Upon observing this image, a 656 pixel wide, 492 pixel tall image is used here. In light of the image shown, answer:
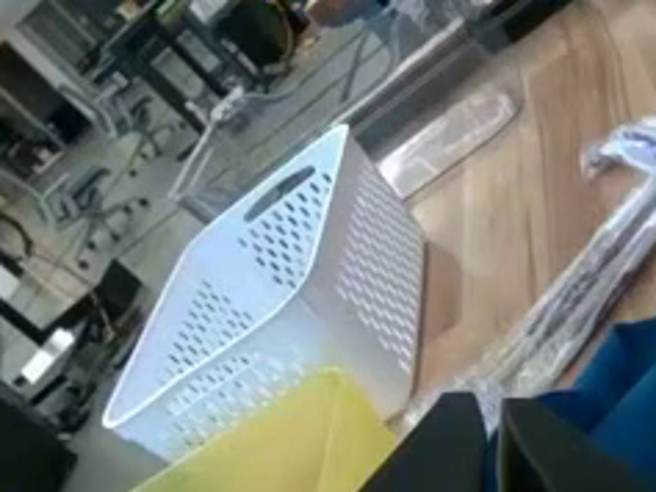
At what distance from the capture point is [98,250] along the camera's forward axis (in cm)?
590.7

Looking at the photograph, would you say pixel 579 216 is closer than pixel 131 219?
Yes

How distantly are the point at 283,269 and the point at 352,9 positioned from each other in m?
1.491

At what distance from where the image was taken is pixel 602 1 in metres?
0.677

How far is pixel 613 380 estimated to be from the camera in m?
0.306

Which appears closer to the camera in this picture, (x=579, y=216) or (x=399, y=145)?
(x=579, y=216)

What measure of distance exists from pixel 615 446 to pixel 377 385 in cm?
19.1

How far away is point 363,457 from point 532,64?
42.7 cm

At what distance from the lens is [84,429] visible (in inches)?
174.66

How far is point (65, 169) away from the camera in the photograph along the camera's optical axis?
5.757m

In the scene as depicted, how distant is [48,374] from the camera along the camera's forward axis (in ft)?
16.601

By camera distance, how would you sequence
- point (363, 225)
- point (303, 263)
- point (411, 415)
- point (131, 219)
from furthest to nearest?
point (131, 219), point (303, 263), point (363, 225), point (411, 415)

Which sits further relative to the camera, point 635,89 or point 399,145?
point 399,145

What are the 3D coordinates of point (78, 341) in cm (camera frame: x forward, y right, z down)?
(532.8, -142.4, 56.0)

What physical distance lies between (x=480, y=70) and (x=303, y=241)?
0.225 meters

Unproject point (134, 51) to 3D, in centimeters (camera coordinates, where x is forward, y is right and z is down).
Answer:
(559.7, -114.4, -116.5)

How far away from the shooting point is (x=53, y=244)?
579.4 cm

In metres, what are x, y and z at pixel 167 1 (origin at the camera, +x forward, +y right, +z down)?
(5.542, -0.936, -1.452)

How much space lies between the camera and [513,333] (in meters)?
0.421

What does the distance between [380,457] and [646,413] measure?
0.398 feet

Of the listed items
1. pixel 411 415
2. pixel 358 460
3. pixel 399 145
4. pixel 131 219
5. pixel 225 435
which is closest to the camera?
pixel 358 460

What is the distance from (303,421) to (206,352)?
20.1 centimetres

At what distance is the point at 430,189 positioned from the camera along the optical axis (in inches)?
25.75
